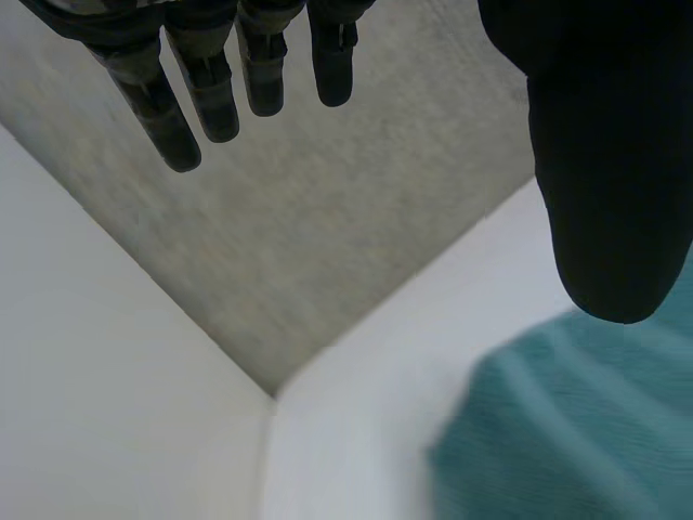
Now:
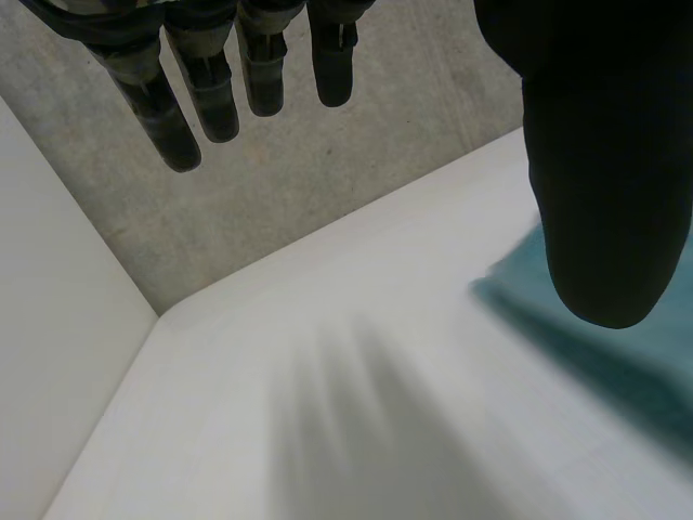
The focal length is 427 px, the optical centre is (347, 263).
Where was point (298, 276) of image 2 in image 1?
[407, 339]
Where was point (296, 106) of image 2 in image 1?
[362, 166]
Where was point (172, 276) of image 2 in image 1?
[277, 357]
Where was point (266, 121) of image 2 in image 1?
[338, 188]
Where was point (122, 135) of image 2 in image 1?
[208, 235]
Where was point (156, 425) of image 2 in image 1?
out of view
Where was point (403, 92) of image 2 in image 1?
[465, 125]
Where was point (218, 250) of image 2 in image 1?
[315, 323]
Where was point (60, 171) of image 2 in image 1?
[160, 281]
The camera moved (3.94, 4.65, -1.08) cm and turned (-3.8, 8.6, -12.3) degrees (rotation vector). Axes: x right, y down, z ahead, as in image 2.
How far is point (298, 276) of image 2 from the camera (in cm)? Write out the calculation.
In image 1: (407, 339)
Lens distortion: small
Corrected for the turn = (407, 339) rotated by (3.8, -8.6, 12.3) degrees = (328, 314)
Parallax in y = 314 - 276 = 38 px
Pixels from centre = 314 - 263 = 51 px
Depth = (focal length * move down - pixels from centre * move ahead) / parallax = (427 * 4.65 - 51 * (-1.08)) / 38 = (1985.55 - (-55.08)) / 38 = 2040.63 / 38 = 53.7 cm
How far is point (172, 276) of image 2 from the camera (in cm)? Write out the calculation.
In image 1: (277, 357)
Lens distortion: small
Corrected for the turn = (277, 357) rotated by (3.8, -8.6, 12.3) degrees = (194, 307)
Parallax in y = 307 - 276 = 31 px
Pixels from centre = 307 - 263 = 44 px
Depth = (focal length * move down - pixels from centre * move ahead) / parallax = (427 * 4.65 - 44 * (-1.08)) / 31 = (1985.55 - (-47.52)) / 31 = 2033.07 / 31 = 65.6 cm
